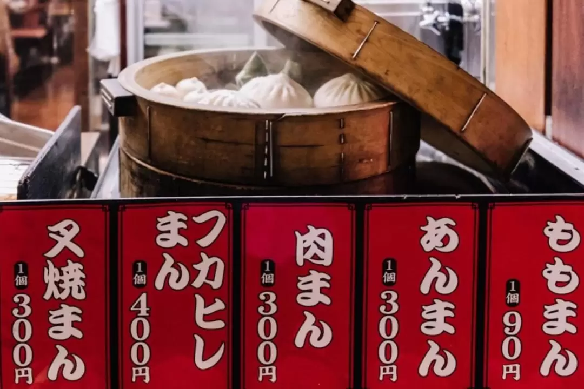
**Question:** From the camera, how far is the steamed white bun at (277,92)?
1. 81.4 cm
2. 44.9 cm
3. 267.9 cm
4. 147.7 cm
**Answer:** 4. 147.7 cm

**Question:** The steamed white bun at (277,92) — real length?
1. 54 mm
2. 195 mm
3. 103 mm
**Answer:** 3. 103 mm

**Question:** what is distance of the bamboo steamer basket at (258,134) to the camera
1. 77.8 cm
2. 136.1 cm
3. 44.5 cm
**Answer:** 2. 136.1 cm

